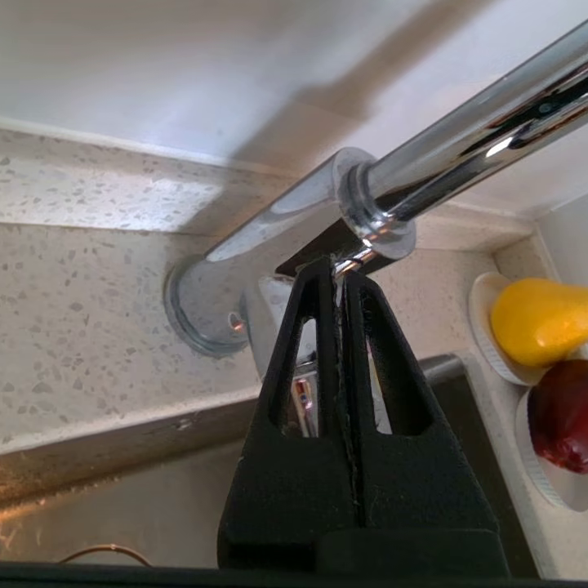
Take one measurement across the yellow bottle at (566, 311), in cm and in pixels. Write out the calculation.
Real span ≈ 6.2 cm
Edge pixels: (557, 361), (571, 285)
Span in the image = √((571 - 557)² + (361 - 285)²) = 77 px
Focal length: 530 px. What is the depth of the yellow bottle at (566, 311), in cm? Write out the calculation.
Distance from the camera = focal length · real span / span in the image = 530 · 6.2 / 77 = 42.7 cm
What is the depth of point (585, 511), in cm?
44.2
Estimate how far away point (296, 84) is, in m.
0.199
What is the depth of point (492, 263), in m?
0.501
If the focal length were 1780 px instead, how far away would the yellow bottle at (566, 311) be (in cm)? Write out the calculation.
Distance from the camera = focal length · real span / span in the image = 1780 · 6.2 / 77 = 143.3 cm
